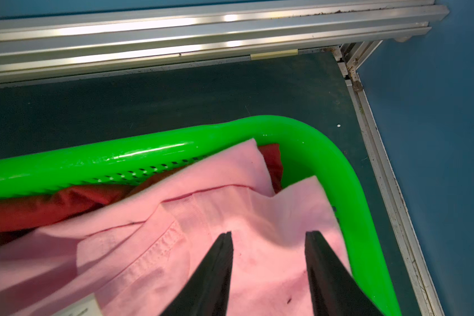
Relative to where the hand is now, is the green basket at (122, 161) left or right?
left

Forward distance along the approach axis, fingertips to the green basket at (122, 161)? A rough figure will do. Spell it out.
five centimetres

